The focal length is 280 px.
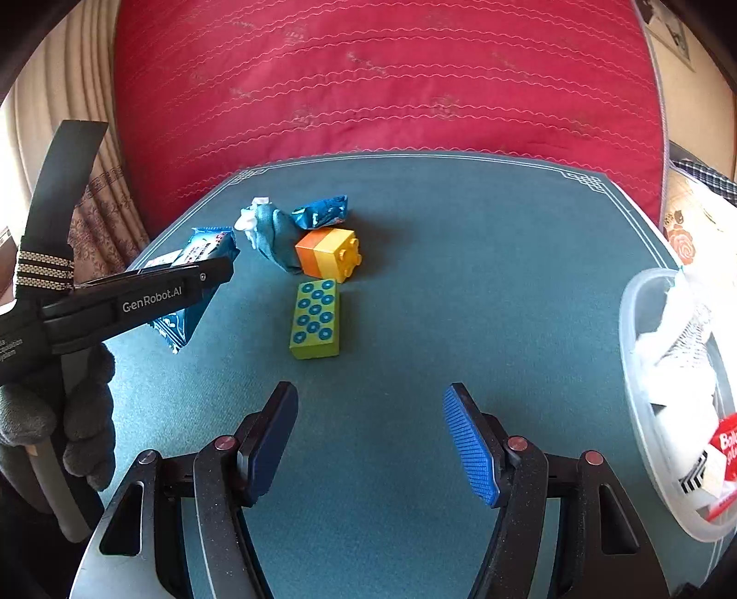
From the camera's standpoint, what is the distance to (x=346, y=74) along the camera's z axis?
17.89 inches

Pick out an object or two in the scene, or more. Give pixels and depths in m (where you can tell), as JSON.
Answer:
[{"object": "clear plastic container", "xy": [645, 415]}, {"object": "red quilted cushion", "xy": [369, 83], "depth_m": 0.462}, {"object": "orange-yellow brick", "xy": [330, 251], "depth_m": 0.206}, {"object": "green brick", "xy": [316, 318], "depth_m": 0.184}]

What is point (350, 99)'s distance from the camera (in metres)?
0.492

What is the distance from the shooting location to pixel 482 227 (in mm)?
257

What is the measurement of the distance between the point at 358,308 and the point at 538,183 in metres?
0.328

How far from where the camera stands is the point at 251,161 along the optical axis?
60.8 centimetres

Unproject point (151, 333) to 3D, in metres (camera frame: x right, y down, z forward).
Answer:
(-0.215, 0.020, 0.220)

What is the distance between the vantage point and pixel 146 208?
0.742 metres

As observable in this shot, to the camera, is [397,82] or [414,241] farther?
[397,82]

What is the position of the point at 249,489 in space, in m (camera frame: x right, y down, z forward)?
(-0.032, 0.047, 0.061)

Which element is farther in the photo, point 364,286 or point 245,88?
point 245,88

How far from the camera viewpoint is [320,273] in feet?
0.751

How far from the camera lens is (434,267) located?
22.5cm

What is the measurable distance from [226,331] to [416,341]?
14.7cm

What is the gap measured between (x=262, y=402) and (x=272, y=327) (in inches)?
2.41

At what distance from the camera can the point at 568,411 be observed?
0.126 metres

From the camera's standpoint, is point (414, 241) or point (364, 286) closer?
point (364, 286)

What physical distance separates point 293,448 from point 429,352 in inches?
3.88
